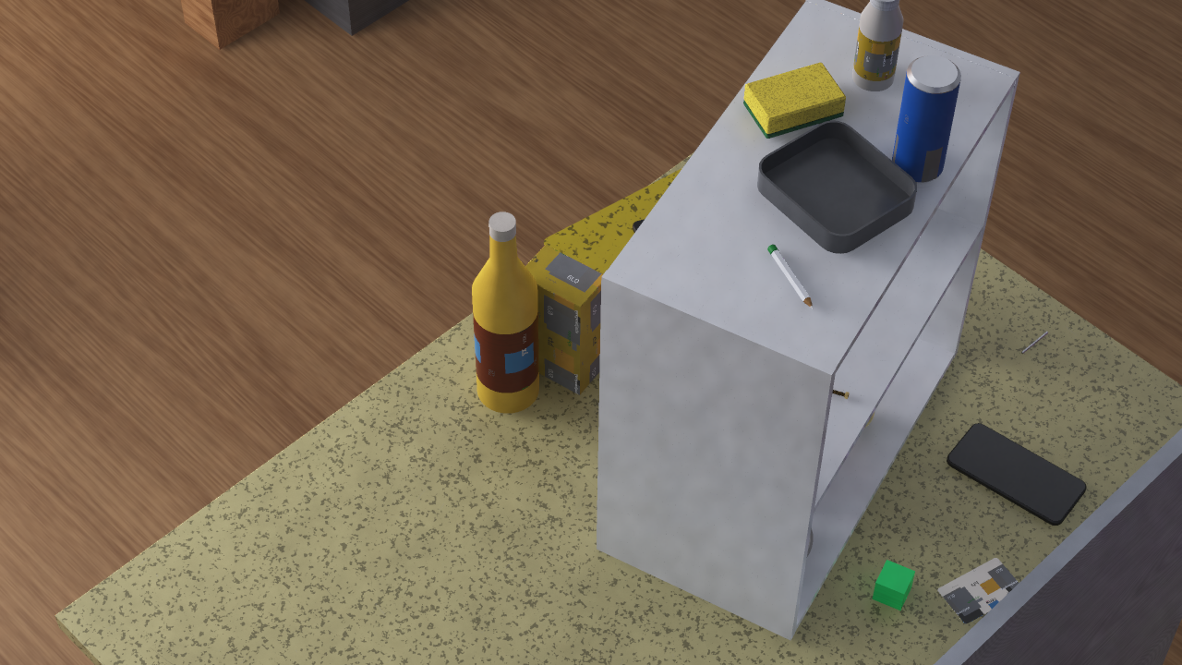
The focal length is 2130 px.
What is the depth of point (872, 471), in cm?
251.5
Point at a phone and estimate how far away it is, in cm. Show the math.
Location: (1017, 474)
Endpoints: (959, 440), (1073, 506)
Size in the image = √((1073 - 959)² + (506 - 440)²) = 132 px
Real size ≈ 15.3 cm
Distance = focal length · real size / size in the image = 2130 · 15.3 / 132 = 246.9 cm
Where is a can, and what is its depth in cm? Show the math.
Location: (926, 116)
Endpoints: (899, 113), (951, 123)
Size in the image = √((951 - 899)² + (123 - 113)²) = 53 px
Real size ≈ 5.3 cm
Distance = focal length · real size / size in the image = 2130 · 5.3 / 53 = 213.0 cm
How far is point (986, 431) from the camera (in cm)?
255.7
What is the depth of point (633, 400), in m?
2.206
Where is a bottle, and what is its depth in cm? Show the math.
Location: (505, 324)
Endpoints: (473, 314), (537, 311)
Size in the image = √((537 - 473)² + (314 - 311)²) = 64 px
Real size ≈ 7.5 cm
Distance = focal length · real size / size in the image = 2130 · 7.5 / 64 = 249.6 cm
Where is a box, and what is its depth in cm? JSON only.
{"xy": [567, 319], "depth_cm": 250.0}
